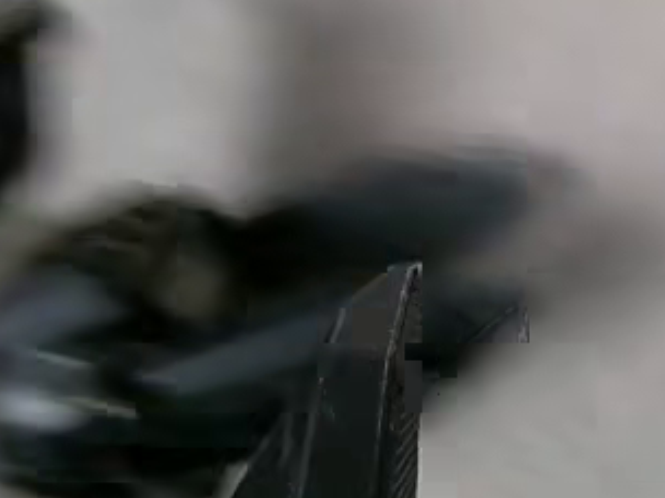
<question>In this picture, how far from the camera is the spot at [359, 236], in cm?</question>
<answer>About 18.4 cm</answer>
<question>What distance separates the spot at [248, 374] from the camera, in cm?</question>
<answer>About 16.1 cm</answer>
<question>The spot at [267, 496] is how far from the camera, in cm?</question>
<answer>About 6.9 cm</answer>
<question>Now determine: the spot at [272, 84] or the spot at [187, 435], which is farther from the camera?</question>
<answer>The spot at [272, 84]</answer>
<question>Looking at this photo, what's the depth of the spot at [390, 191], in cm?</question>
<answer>About 18.6 cm</answer>
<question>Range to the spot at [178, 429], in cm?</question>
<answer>About 16.3 cm</answer>
